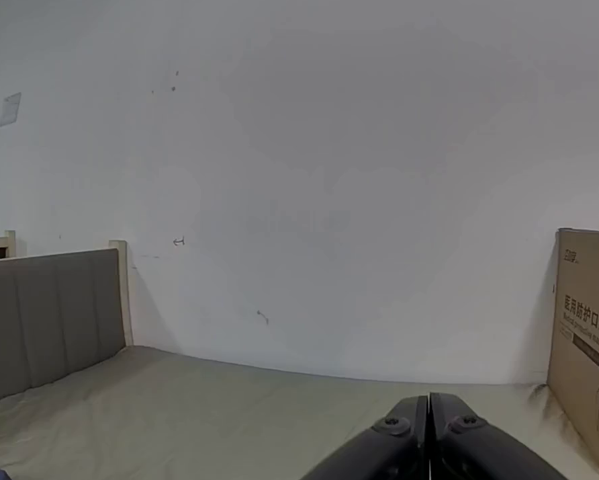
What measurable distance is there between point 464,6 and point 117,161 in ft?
4.489

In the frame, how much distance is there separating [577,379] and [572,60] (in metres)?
0.964

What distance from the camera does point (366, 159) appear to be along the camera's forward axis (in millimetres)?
1113

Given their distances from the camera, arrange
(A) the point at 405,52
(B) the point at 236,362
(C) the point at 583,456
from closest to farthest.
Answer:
(C) the point at 583,456, (A) the point at 405,52, (B) the point at 236,362

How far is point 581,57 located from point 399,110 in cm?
62.3

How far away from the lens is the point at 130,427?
2.676ft

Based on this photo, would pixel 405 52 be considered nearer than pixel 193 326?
Yes

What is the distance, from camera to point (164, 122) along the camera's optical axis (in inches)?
53.27

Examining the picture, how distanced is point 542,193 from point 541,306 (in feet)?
1.132

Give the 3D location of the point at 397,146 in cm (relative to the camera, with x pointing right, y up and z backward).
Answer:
(28.1, 27.9, -108.0)

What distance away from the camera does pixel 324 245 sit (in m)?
1.168

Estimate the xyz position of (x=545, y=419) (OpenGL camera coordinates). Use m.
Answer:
(0.577, -0.468, -0.742)

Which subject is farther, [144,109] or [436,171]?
[144,109]

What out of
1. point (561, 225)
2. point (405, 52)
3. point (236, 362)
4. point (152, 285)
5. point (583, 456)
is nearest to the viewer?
point (583, 456)

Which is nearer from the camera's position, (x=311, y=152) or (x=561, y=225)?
(x=561, y=225)

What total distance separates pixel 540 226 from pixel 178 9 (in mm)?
1546

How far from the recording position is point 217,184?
4.207ft

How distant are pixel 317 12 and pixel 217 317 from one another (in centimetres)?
106.7

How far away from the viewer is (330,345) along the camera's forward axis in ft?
3.862

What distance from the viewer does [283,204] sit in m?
1.206

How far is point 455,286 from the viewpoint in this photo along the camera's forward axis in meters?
1.042

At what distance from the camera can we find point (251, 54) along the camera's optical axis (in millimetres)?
1230

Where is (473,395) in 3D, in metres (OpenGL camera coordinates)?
(0.464, -0.451, -0.941)
